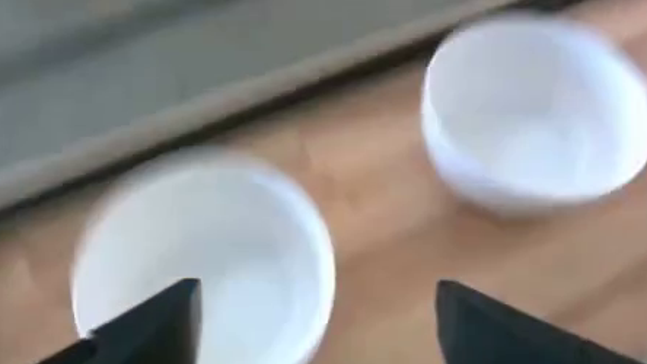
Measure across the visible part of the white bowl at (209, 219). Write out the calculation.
Real span ≈ 15.9 cm
Edge pixels: (110, 197), (310, 356)
Span in the image = √((310 - 110)² + (356 - 197)²) = 256 px
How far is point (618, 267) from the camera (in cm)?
34.0
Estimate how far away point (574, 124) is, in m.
0.36
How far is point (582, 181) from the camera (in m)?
0.34
